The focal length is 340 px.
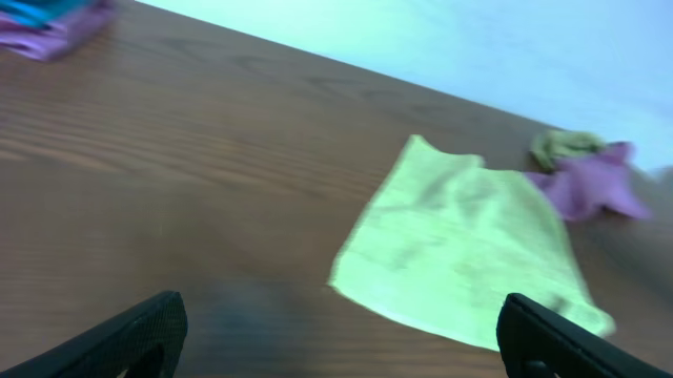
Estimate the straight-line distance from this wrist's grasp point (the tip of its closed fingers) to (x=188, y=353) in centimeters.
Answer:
16.1

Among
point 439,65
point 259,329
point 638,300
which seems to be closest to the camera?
point 259,329

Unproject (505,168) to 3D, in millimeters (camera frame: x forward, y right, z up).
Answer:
(580, 284, 37)

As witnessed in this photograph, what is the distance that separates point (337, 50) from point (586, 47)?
55.3 centimetres

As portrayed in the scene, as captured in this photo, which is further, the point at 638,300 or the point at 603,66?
the point at 603,66

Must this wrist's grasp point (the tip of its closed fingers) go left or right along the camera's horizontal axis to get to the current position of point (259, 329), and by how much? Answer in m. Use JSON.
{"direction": "left", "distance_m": 0.054}

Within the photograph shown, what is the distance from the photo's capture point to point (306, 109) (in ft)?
1.515

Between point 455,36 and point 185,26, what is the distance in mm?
481

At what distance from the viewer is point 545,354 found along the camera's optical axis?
7.5 centimetres

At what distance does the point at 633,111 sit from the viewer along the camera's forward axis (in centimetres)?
90.9

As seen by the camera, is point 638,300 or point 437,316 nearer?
point 437,316

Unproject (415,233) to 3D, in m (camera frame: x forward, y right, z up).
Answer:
(0.370, 0.084, -0.047)

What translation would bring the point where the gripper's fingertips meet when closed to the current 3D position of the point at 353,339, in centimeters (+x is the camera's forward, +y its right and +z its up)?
(16.3, 1.3, -8.0)

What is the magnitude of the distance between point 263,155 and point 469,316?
0.849ft

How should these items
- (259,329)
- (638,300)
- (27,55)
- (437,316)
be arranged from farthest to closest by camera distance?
(638,300), (27,55), (437,316), (259,329)

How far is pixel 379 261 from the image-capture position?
0.320m

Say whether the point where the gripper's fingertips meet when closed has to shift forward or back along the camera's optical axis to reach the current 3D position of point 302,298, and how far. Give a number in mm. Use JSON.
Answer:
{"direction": "forward", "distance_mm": 170}

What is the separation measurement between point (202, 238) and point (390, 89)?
1.535 feet

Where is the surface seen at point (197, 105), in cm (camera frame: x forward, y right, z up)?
(37.9, -15.7, 9.4)

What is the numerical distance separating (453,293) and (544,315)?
269 mm

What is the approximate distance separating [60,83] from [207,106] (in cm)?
13.4

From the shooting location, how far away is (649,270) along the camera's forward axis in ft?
1.724

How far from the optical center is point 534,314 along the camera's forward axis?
0.079 metres

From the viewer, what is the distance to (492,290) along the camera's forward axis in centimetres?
35.5

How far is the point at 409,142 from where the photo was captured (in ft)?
1.685

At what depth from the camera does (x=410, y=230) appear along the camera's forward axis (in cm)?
36.9
